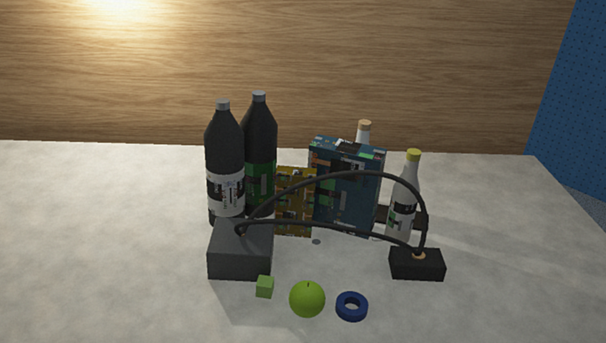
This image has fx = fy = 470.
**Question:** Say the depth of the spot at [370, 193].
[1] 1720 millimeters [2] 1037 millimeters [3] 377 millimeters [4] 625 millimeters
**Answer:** 2

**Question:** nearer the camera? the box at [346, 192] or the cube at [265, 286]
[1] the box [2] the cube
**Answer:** 2

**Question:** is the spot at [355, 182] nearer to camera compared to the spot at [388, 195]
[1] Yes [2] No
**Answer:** 1

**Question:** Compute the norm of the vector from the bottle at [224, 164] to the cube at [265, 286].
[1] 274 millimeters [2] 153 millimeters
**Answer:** 1

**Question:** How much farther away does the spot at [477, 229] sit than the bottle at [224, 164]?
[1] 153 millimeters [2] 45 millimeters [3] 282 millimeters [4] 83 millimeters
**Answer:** 1

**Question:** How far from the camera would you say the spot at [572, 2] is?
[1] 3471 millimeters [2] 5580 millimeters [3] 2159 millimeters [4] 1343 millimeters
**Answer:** 4

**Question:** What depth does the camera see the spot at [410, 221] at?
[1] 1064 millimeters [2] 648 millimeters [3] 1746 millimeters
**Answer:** 1

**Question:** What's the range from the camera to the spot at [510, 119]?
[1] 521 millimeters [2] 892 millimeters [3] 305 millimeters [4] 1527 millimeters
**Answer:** 4

